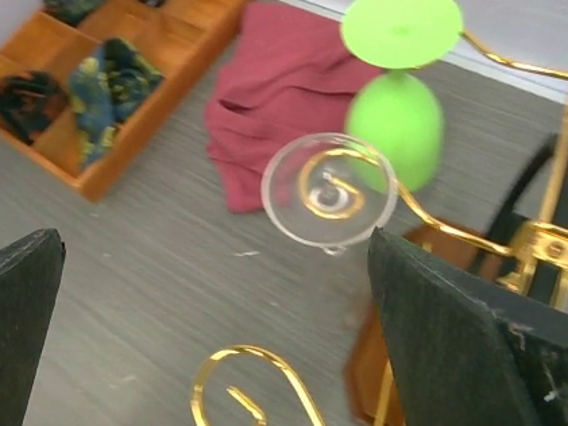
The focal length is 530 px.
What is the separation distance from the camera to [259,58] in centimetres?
64.6

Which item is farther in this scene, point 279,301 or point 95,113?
point 95,113

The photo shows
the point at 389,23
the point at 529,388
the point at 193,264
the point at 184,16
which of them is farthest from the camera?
the point at 184,16

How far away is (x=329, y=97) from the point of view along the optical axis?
623 mm

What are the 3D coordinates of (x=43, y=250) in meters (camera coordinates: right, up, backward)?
(-0.061, -0.010, -0.130)

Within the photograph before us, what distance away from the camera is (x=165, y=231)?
1.933 ft

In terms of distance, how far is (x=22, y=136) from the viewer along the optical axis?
60.7cm

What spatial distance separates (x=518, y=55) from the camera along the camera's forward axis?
622 millimetres

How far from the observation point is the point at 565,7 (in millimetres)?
543

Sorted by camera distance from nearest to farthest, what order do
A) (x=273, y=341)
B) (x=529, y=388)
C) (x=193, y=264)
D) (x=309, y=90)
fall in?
1. (x=529, y=388)
2. (x=273, y=341)
3. (x=193, y=264)
4. (x=309, y=90)

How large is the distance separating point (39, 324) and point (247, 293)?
0.429m

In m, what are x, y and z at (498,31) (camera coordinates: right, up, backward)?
(0.238, 0.204, -0.609)

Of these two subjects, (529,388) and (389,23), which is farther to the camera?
(389,23)

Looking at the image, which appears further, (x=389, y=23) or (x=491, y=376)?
(x=389, y=23)

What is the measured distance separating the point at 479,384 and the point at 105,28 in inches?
28.07

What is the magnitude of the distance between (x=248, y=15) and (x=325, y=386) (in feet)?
1.493

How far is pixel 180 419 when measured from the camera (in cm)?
50.7

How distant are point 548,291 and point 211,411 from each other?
35.8 cm

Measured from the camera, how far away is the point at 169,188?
0.613m

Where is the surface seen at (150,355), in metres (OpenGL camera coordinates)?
(-0.136, -0.144, -0.535)

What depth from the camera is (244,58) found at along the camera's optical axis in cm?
65.4

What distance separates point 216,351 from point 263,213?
15.4 centimetres

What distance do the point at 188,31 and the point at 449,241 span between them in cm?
41.3
